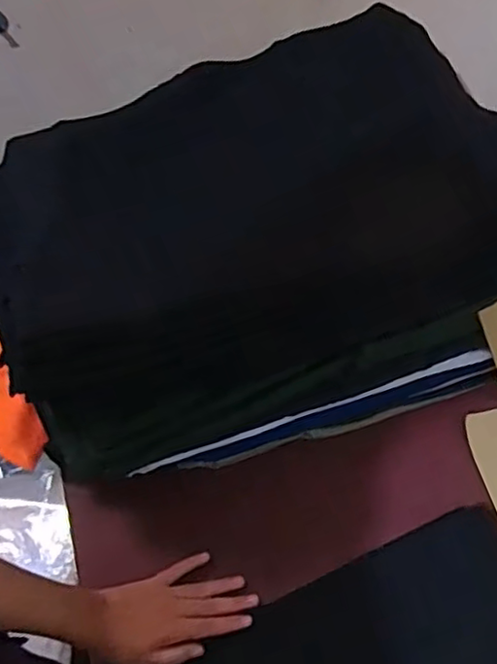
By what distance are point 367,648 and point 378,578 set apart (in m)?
0.07

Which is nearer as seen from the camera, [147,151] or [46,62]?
[147,151]

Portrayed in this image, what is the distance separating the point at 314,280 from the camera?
56.0 cm

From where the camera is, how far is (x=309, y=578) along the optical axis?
2.154 feet

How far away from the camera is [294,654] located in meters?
0.63

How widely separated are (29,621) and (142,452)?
0.16m

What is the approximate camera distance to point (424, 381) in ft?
2.33

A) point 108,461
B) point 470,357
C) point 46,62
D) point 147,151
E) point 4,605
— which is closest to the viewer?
point 4,605

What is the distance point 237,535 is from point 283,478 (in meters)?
0.08

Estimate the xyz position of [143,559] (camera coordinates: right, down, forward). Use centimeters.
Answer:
(-10.3, 22.7, 65.9)

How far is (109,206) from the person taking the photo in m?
0.81

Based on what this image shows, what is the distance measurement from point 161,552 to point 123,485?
78mm

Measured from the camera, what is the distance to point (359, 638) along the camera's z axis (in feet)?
2.10

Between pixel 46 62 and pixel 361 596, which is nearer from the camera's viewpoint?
pixel 361 596

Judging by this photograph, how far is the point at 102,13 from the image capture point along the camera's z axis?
1275 mm

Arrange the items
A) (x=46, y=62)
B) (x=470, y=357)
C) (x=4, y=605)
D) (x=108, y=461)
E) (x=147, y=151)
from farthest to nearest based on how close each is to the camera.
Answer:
1. (x=46, y=62)
2. (x=147, y=151)
3. (x=470, y=357)
4. (x=108, y=461)
5. (x=4, y=605)

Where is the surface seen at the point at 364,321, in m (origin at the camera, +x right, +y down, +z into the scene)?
(0.112, -0.011, 0.593)

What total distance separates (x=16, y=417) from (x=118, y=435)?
8.16 inches

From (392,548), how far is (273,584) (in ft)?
0.42

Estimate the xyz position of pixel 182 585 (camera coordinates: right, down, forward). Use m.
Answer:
(-0.064, 0.251, 0.649)

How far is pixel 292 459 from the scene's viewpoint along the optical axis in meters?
0.71

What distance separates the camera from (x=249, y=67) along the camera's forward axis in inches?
29.43

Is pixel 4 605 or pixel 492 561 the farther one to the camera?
pixel 492 561
